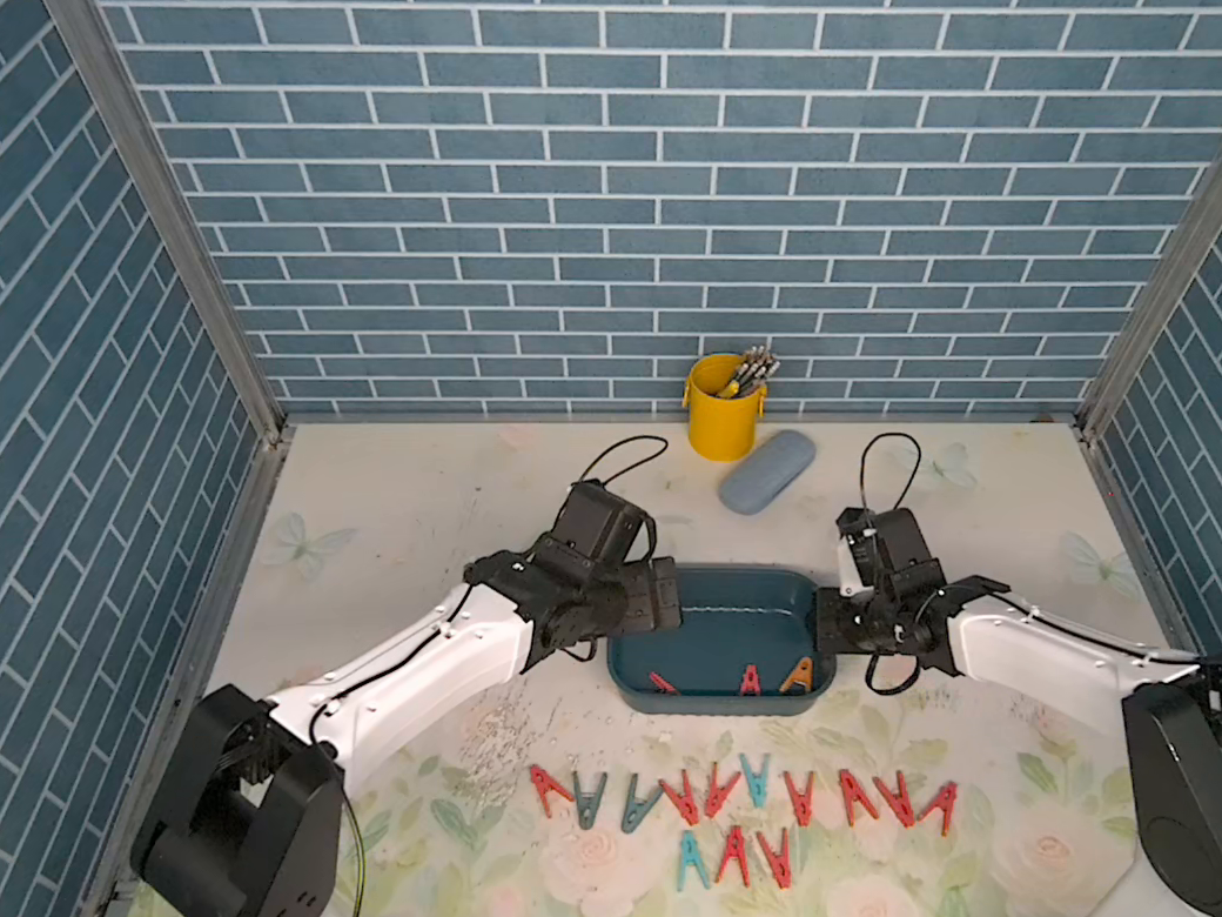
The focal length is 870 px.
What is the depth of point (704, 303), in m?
1.119
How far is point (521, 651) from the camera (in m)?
0.600
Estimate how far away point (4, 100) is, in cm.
75.8
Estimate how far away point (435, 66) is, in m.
0.889
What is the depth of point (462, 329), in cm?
115.5
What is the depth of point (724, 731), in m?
0.935
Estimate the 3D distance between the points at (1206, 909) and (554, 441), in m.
0.906
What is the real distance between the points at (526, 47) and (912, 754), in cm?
83.6
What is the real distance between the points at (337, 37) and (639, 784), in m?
0.817
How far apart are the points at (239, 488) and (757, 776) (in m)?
0.805
